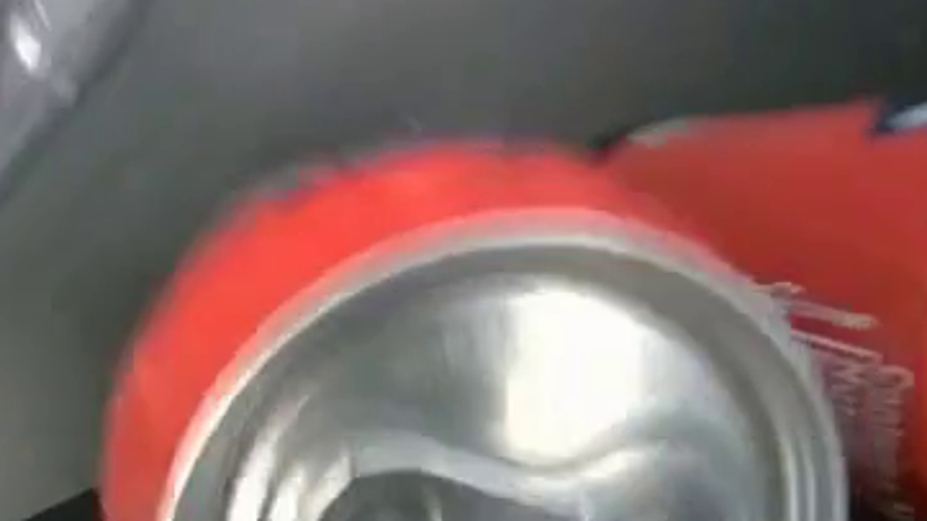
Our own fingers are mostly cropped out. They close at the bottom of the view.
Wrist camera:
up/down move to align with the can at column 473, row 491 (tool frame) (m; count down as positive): -0.022
